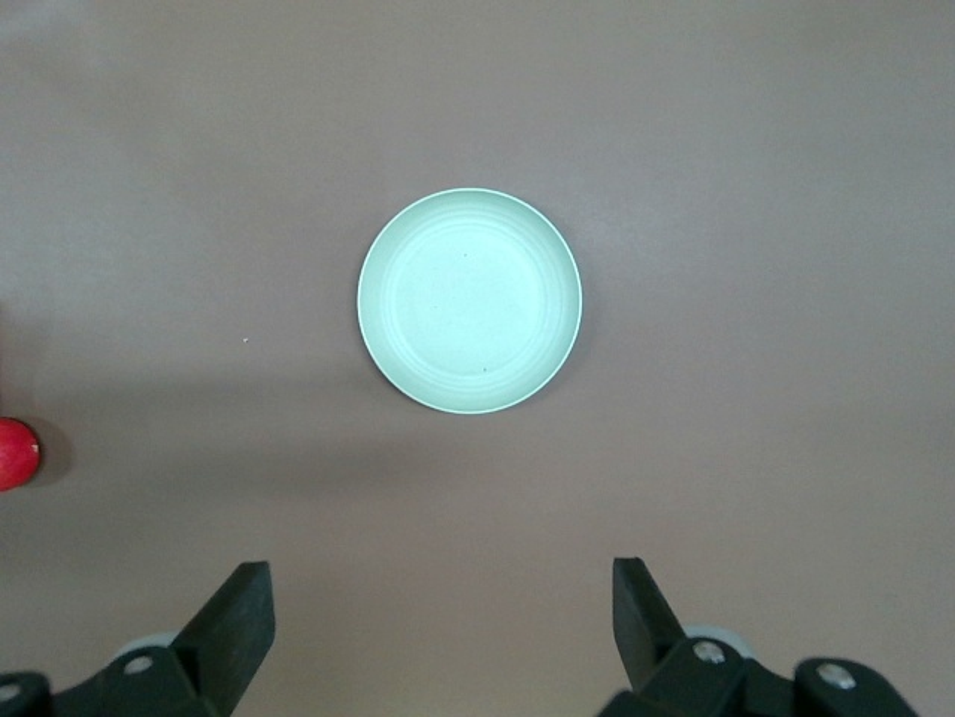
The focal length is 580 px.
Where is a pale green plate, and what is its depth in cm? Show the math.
Location: (469, 284)
Edge pixels: (470, 188), (470, 413)
Apparent size = 413 - 188 = 225 px
Actual size: about 22.6 cm
Distance from the camera = focal length * actual size / apparent size = 580 * 22.6 / 225 = 58.3 cm
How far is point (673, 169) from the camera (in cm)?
59.1
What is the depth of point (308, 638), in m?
0.64
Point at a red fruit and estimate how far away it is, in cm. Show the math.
Location: (18, 441)
Edge pixels: (20, 421), (20, 484)
Apparent size = 484 - 421 = 63 px
Actual size: about 6.4 cm
Distance from the camera = focal length * actual size / apparent size = 580 * 6.4 / 63 = 58.9 cm
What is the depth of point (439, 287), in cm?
59.6
